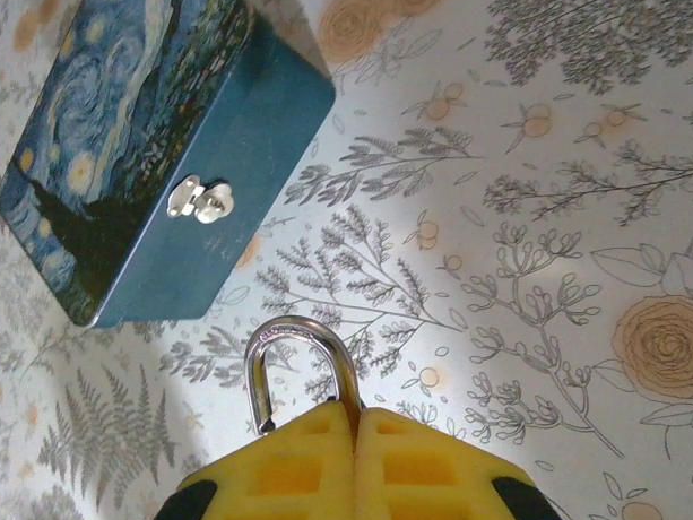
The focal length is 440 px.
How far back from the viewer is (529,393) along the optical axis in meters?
0.186

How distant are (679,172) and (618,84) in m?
0.044

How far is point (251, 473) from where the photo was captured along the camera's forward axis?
0.067m

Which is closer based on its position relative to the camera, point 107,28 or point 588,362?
point 588,362

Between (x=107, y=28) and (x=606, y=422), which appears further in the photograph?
(x=107, y=28)

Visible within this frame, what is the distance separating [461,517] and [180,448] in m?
0.264

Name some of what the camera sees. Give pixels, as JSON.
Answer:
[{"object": "padlock", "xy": [257, 380]}]

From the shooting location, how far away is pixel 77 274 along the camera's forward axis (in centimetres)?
22.0

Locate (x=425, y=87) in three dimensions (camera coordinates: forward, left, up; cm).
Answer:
(22.1, -4.0, 8.7)

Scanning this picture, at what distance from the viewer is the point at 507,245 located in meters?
0.196

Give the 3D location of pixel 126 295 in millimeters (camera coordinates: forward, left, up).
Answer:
(215, 108, -17)

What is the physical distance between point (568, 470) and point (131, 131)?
244mm

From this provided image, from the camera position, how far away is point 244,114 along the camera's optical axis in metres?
0.201

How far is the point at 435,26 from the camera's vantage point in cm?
22.1

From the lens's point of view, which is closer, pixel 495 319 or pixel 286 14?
pixel 495 319

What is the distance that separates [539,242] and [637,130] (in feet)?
0.190

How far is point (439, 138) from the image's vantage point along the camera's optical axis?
21.5cm

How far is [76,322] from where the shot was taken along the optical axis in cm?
21.8
